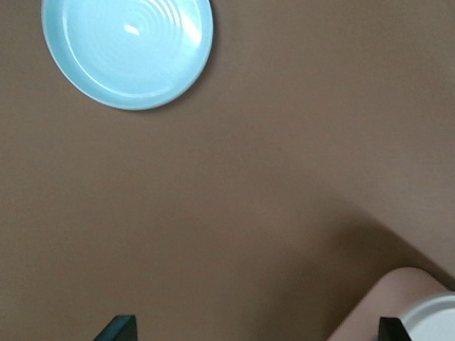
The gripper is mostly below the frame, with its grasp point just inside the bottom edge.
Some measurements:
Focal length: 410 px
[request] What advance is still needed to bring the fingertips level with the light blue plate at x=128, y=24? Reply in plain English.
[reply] The along-axis distance from the fingertips to the light blue plate at x=128, y=24 works out to 31.4 centimeters.
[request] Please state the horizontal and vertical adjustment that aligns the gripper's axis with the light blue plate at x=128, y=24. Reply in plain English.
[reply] Aligning the claw with the light blue plate at x=128, y=24 in the tool frame takes 16.5 centimeters left and 21.6 centimeters up.
